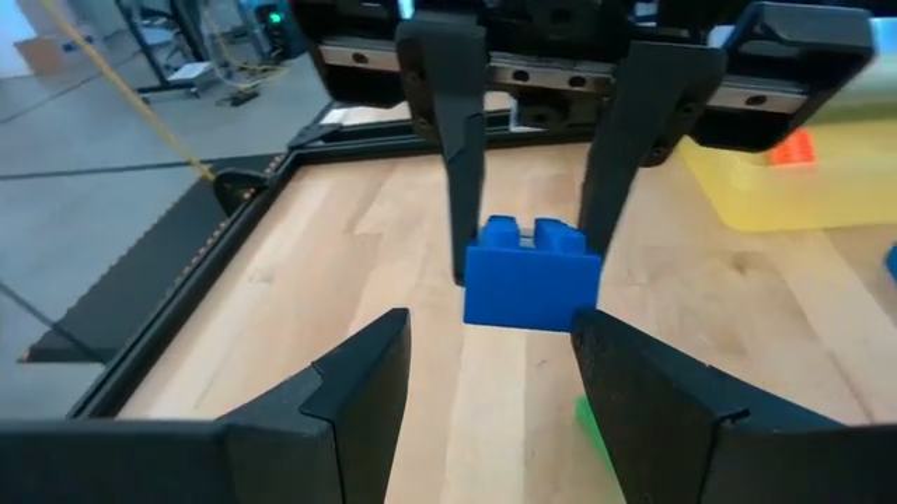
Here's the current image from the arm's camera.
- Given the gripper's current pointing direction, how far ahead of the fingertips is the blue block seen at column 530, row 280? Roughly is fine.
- 8mm
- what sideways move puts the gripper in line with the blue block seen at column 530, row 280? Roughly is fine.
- right: 9mm
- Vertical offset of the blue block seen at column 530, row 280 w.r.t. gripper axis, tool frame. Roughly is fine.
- up: 11mm
